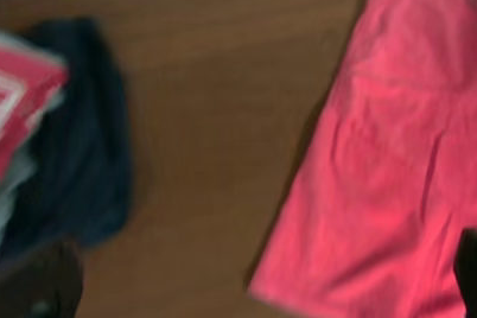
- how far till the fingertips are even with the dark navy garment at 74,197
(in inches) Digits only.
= 7.7
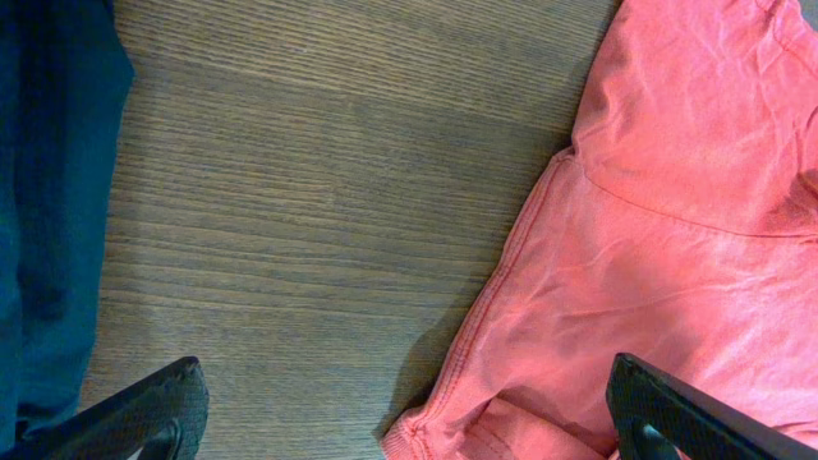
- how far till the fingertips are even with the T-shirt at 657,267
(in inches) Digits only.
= 5.5
